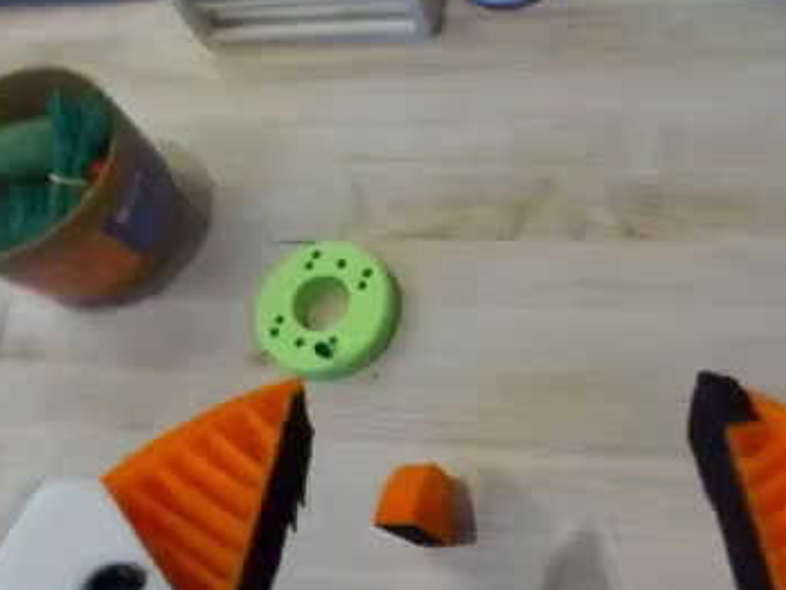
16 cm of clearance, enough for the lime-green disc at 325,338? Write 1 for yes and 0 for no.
1
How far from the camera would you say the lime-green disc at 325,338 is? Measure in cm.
50.3 cm
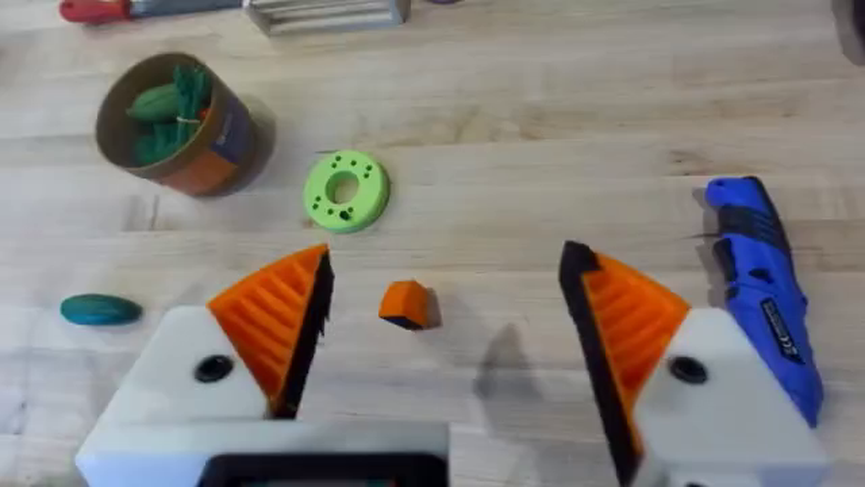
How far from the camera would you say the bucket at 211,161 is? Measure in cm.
50.9 cm
